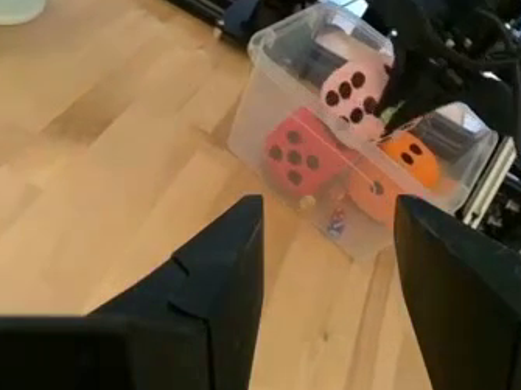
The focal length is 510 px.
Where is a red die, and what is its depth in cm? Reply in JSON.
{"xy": [307, 157], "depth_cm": 53.7}
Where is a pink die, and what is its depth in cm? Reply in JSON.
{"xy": [355, 84], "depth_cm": 54.3}
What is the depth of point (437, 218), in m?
0.09
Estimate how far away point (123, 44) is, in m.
0.65
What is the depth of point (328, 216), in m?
0.56
